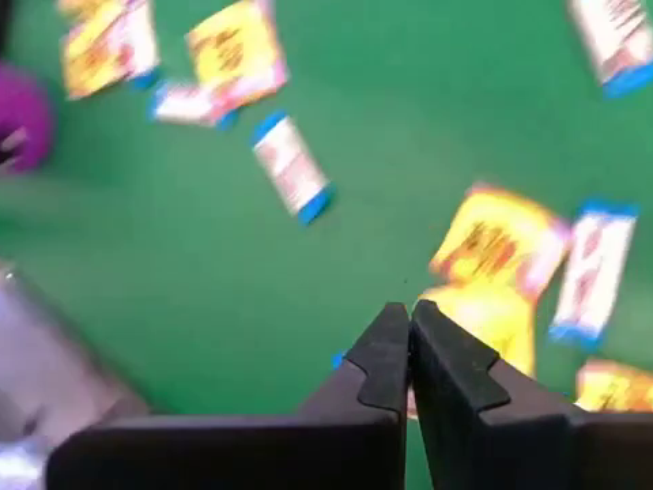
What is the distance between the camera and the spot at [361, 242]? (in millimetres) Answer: 358 mm
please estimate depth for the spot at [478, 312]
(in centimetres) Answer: 31.0 cm
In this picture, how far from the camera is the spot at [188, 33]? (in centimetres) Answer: 43.2 cm
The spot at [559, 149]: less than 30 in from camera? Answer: yes
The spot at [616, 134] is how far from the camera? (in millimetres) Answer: 268 mm
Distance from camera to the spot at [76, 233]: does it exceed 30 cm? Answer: yes
